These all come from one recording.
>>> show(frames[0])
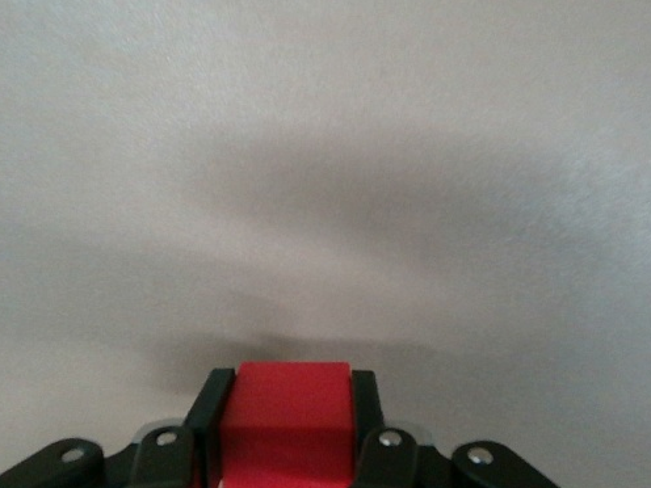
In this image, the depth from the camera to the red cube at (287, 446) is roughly 5 in.
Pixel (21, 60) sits 7 in from the camera.
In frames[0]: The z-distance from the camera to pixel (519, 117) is 7 in.
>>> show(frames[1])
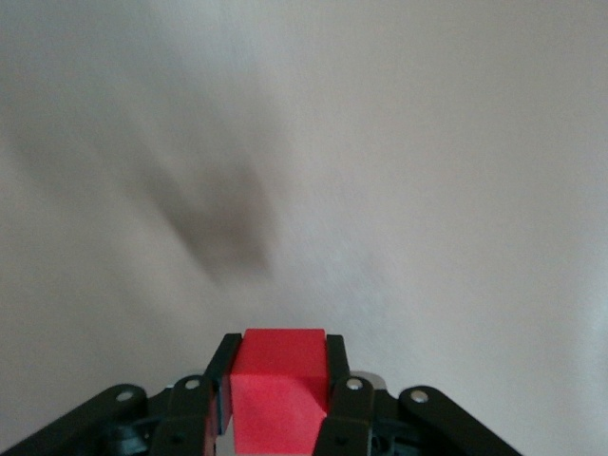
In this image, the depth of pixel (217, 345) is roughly 9 in.
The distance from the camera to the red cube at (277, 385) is 5 in.
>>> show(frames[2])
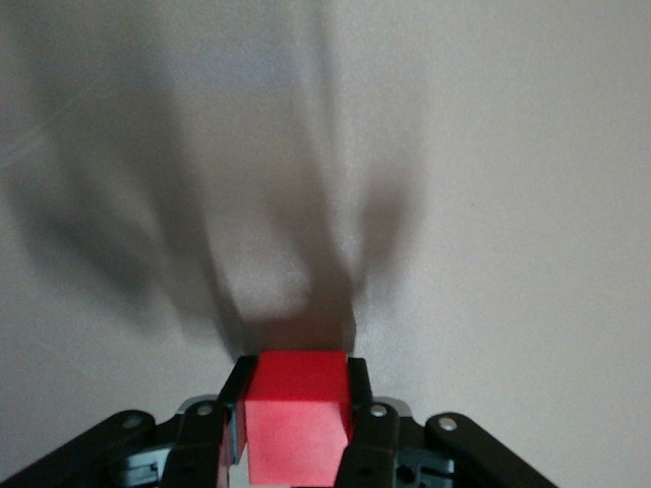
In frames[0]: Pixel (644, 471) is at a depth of 8 in.
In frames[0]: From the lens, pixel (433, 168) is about 7 in away.
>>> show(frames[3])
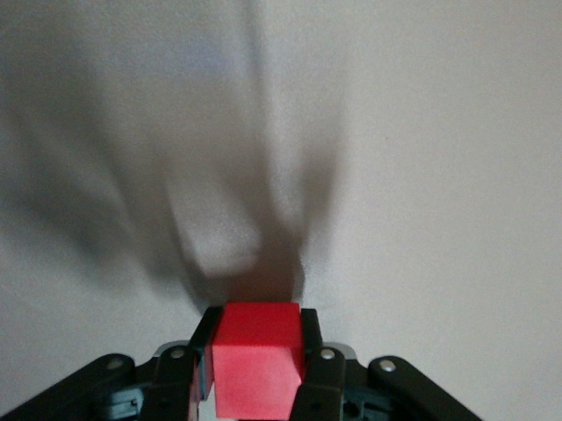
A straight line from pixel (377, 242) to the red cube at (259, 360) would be 3 in long.
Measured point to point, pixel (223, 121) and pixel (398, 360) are 4 in apart.
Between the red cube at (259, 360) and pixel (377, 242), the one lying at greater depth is pixel (377, 242).
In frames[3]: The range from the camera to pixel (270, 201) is 5 in.
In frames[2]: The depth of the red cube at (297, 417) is 5 in.
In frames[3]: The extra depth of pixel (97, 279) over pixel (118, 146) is 1 in.
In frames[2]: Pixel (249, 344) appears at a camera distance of 6 in.
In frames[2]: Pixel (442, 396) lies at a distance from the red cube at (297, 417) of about 3 in.
